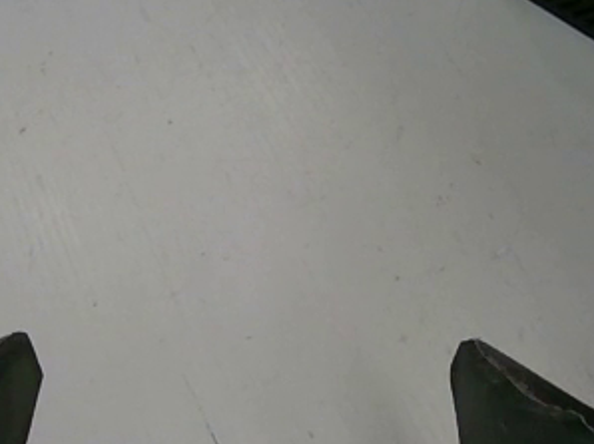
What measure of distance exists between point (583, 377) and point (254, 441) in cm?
12.1

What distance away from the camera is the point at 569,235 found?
0.971 ft

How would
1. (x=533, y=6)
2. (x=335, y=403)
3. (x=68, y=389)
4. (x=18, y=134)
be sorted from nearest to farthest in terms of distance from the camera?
(x=335, y=403)
(x=68, y=389)
(x=533, y=6)
(x=18, y=134)

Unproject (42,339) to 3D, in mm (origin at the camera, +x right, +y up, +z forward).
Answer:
(-106, -49, 320)

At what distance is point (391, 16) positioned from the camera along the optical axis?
34.5 cm

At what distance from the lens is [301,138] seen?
332mm

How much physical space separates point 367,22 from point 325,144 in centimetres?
6.0

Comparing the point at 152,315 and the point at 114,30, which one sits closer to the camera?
the point at 152,315

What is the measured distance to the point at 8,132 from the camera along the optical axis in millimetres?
361

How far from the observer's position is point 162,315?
31.4cm

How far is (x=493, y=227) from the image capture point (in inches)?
11.91

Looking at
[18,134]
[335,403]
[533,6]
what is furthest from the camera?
[18,134]

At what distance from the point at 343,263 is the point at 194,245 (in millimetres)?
63

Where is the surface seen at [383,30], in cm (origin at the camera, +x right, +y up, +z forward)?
(3.7, 8.2, 34.4)

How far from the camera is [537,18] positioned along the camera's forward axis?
33.2 cm

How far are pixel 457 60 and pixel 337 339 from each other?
0.128m

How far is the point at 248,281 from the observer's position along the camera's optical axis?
1.026ft

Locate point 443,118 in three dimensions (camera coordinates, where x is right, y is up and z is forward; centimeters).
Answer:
(5.9, 4.2, 32.3)

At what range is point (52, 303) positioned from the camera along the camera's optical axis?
32.5 centimetres

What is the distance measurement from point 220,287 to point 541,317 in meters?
0.124

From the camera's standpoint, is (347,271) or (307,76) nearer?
(347,271)

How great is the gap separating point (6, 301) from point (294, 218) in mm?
128
